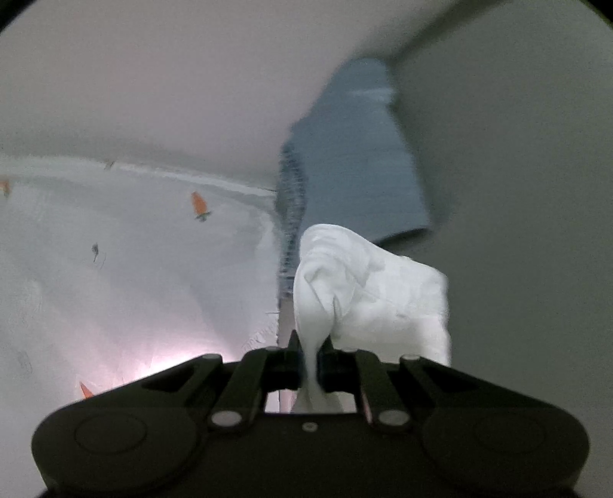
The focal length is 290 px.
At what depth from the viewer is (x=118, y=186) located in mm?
517

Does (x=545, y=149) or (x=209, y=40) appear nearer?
(x=545, y=149)

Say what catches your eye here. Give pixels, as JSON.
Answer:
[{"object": "white garment", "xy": [368, 291]}]

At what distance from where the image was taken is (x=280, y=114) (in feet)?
1.582

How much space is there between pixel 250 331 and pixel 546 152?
611 millimetres

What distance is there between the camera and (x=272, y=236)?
2.214ft

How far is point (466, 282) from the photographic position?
0.246 m

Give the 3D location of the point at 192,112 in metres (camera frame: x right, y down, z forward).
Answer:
(-0.227, -0.298, 0.450)

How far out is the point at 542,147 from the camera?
6.68 inches

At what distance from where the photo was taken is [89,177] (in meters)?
0.486

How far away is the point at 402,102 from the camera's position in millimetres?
340

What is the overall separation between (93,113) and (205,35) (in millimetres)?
303

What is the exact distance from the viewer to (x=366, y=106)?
31.2 cm

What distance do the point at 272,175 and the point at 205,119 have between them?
0.764ft

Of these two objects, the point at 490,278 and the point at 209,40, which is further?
the point at 209,40

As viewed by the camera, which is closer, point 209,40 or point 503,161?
point 503,161

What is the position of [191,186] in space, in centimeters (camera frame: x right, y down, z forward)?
(-27.7, -19.2, 59.6)

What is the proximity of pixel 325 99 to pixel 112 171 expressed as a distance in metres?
0.495
